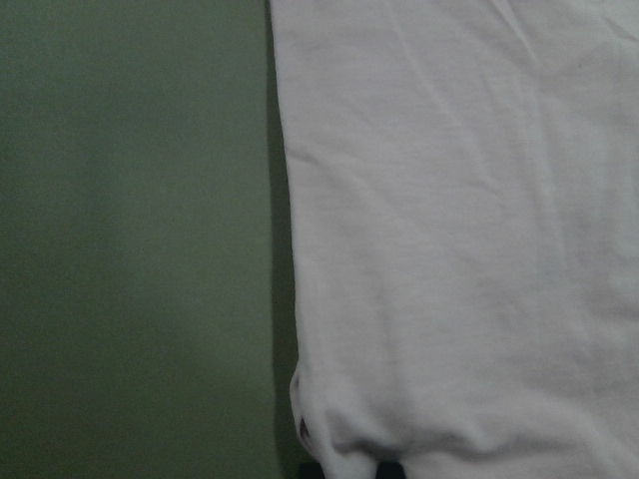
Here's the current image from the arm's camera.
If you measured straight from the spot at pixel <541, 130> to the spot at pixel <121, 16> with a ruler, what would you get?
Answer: 16.0 centimeters
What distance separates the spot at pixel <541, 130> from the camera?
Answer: 17.0 centimeters
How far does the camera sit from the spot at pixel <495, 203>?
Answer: 16.4 centimeters
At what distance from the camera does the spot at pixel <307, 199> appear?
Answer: 16.0 centimeters
